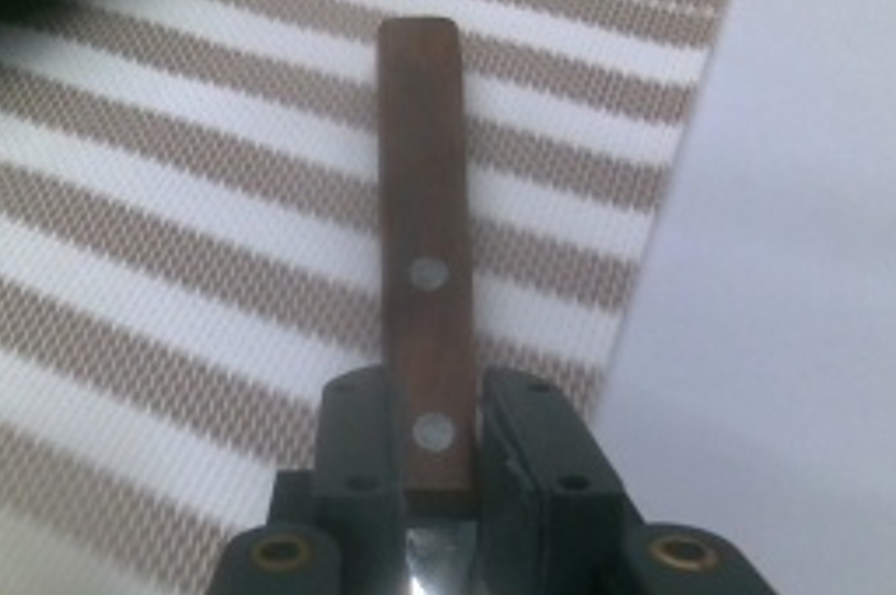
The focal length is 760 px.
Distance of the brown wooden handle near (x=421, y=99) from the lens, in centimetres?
Approximately 12.5 cm.
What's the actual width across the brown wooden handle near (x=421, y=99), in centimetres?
1.2 cm wide.
